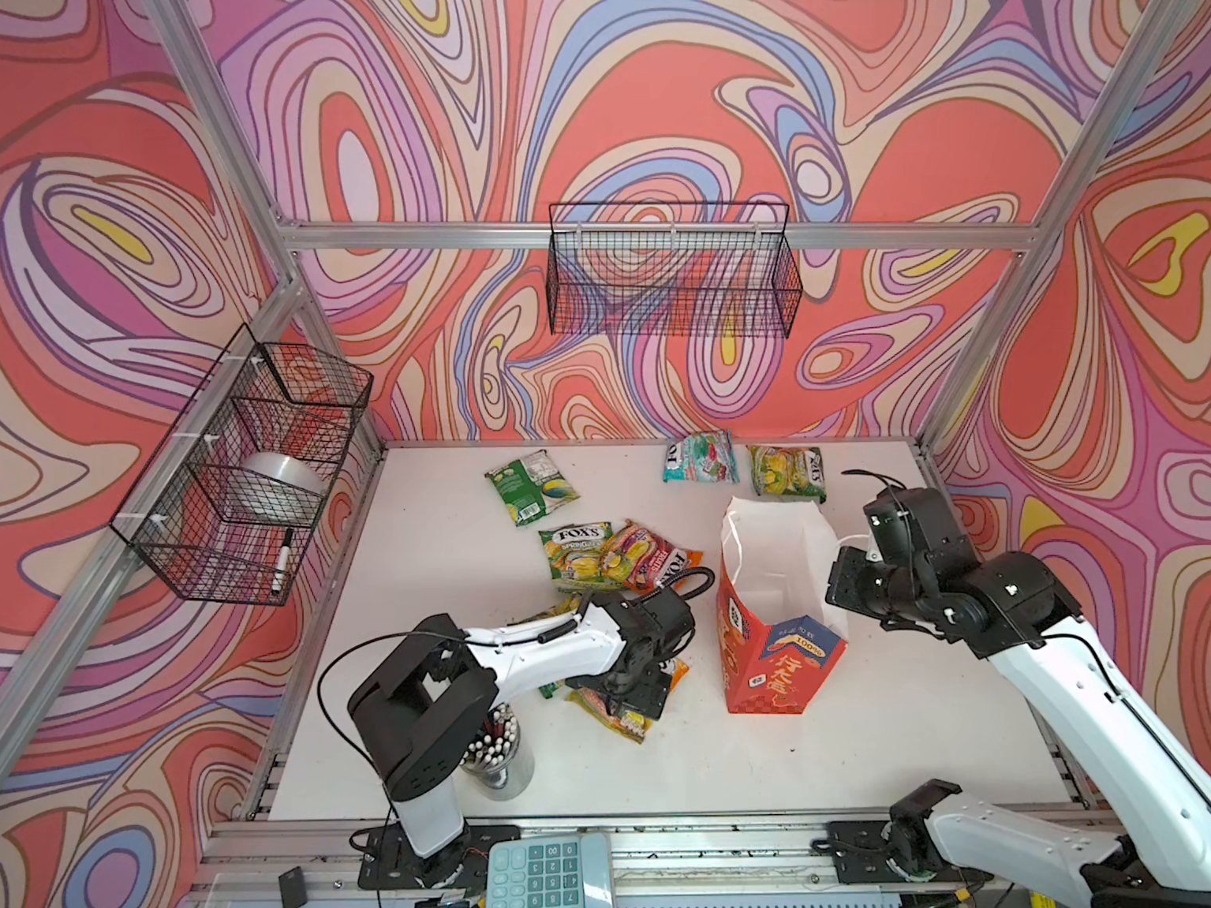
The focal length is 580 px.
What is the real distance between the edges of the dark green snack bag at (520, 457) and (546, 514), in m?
0.139
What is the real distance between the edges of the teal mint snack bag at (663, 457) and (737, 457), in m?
0.154
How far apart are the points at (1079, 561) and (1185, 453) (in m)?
0.213
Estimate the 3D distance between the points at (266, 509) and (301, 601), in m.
0.312
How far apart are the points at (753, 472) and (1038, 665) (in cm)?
75.4
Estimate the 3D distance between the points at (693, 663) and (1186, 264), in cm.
82.1
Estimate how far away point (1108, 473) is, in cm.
80.3
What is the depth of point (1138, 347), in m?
0.761
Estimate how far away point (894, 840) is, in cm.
68.4
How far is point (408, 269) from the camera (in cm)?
98.1
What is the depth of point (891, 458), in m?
1.230
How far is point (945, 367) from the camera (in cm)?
115.1
